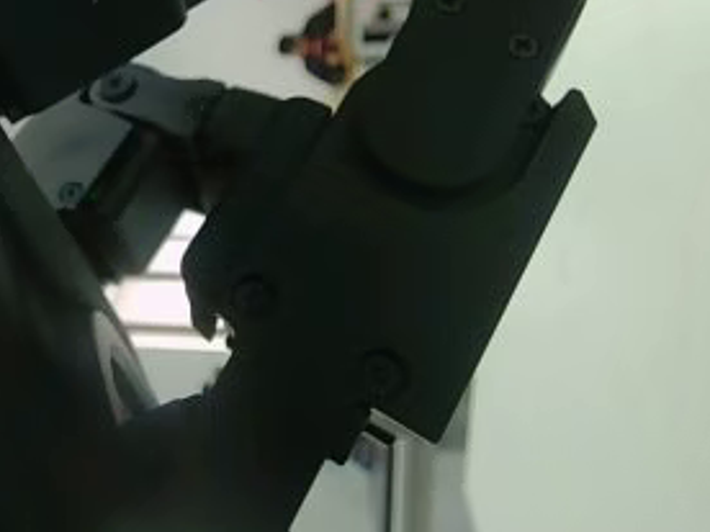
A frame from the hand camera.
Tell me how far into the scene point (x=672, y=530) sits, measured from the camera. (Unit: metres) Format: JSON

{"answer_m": 0.39}

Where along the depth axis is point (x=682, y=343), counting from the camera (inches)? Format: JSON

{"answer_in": 15}

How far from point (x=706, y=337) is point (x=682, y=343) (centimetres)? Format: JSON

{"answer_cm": 2}

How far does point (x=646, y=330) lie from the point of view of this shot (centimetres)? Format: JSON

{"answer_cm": 40}

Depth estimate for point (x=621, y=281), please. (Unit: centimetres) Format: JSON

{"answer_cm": 44}

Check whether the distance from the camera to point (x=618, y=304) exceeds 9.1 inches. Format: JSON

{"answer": true}

